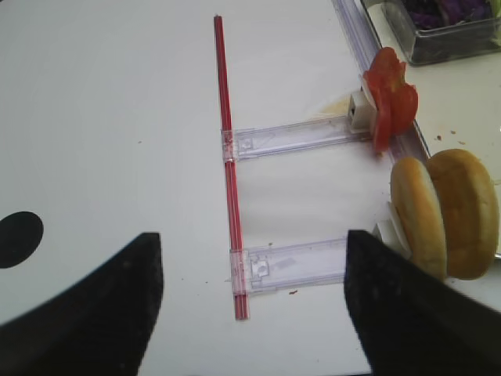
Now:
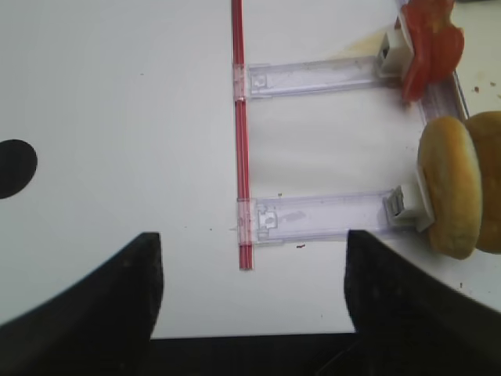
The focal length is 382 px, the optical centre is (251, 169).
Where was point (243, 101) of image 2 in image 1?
[232, 162]
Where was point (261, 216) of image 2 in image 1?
[254, 265]
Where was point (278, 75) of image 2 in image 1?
[262, 138]
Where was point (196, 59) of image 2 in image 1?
[189, 129]
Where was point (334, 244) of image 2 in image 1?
[325, 288]
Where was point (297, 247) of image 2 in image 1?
[289, 293]
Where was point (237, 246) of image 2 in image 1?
[232, 296]
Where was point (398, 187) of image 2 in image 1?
[376, 226]
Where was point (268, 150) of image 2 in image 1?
[256, 204]
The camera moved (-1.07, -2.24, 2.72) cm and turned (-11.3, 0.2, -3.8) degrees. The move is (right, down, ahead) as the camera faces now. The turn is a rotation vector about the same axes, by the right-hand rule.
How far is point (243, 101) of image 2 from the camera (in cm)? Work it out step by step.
Match in image 1: (232, 162)
Lens distortion: small
Corrected for the turn = (232, 162) rotated by (11.3, -0.2, 3.8) degrees = (233, 84)
Parallax in y = 84 - 101 = -17 px
Pixels from centre = 84 - 169 = -85 px
Depth = (focal length * move down - pixels from centre * move ahead) / parallax = (382 * (-2.24) - (-85) * 2.72) / (-17) = (-855.68 - (-231.2)) / (-17) = -624.48 / (-17) = 36.7 cm
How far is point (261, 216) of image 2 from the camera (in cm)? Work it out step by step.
Match in image 1: (254, 265)
Lens distortion: small
Corrected for the turn = (254, 265) rotated by (11.3, -0.2, 3.8) degrees = (249, 188)
Parallax in y = 188 - 216 = -28 px
Pixels from centre = 188 - 169 = 19 px
Depth = (focal length * move down - pixels from centre * move ahead) / parallax = (382 * (-2.24) - 19 * 2.72) / (-28) = (-855.68 - 51.68) / (-28) = -907.36 / (-28) = 32.4 cm
